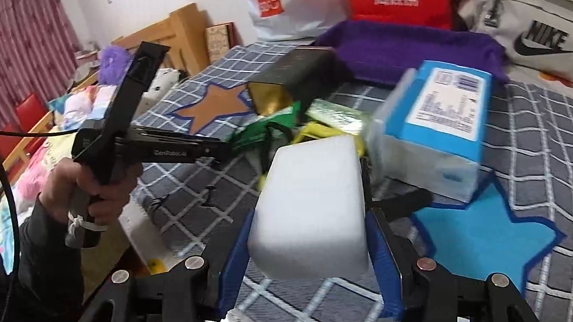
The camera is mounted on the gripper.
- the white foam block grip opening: 5.0 cm
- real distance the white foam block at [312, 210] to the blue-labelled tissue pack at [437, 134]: 14.1 cm
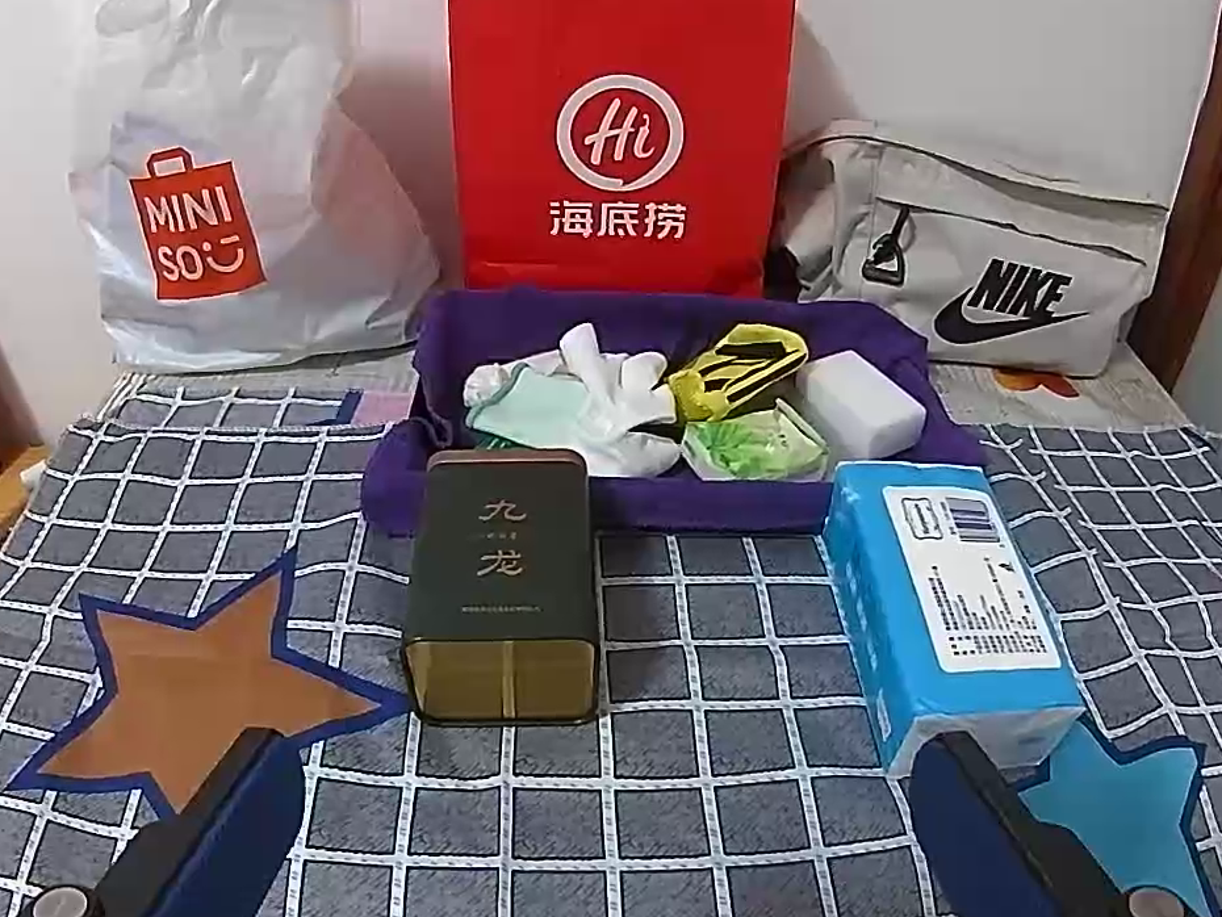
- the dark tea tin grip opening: 7.9 cm
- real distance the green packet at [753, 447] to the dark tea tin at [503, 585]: 18.8 cm
